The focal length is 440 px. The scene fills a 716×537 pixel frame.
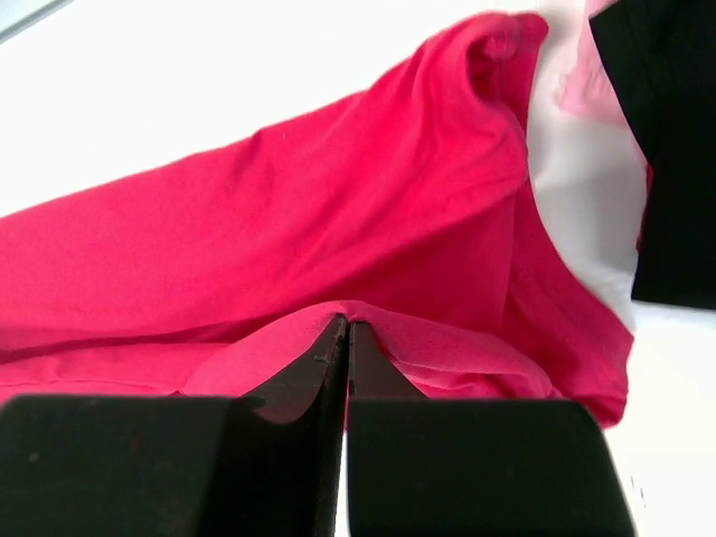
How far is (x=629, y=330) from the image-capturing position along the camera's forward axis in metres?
0.223

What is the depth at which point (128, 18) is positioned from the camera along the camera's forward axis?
10.41 inches

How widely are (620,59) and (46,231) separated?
0.362 meters

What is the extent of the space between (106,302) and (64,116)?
129 mm

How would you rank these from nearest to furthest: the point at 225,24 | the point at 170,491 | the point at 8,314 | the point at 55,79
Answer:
the point at 170,491
the point at 225,24
the point at 55,79
the point at 8,314

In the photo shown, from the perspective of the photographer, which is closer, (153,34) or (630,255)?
(630,255)

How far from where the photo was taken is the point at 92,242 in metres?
0.301

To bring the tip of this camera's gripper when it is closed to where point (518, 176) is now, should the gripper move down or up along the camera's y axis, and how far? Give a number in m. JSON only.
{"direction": "up", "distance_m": 0.061}

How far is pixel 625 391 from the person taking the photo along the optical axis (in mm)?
222

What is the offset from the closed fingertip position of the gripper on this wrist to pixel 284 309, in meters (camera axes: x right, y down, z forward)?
(-0.045, 0.008, 0.117)

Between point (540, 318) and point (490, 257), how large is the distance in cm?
4.0

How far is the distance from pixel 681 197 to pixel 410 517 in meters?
0.189

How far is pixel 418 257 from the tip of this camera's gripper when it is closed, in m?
0.096

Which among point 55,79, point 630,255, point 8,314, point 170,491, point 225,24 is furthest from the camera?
point 8,314

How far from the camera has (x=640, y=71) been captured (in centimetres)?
15.8

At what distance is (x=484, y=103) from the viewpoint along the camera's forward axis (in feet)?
0.610

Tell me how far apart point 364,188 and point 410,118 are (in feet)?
0.144

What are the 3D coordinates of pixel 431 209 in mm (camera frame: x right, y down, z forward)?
(32, -28, 226)

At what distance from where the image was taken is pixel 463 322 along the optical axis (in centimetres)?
23.6

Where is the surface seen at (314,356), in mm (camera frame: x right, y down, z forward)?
(-12, 21, 103)

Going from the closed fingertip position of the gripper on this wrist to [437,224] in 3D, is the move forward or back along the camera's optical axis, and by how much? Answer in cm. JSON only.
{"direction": "forward", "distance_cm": 7.7}

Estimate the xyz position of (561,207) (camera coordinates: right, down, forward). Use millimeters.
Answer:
(97, -29, 220)

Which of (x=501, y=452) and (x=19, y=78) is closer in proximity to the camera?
(x=501, y=452)

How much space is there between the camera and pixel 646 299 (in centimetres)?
19.5

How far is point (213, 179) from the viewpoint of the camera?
0.872 ft

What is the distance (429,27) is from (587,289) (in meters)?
0.155

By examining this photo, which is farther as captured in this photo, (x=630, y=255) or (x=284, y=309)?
(x=284, y=309)
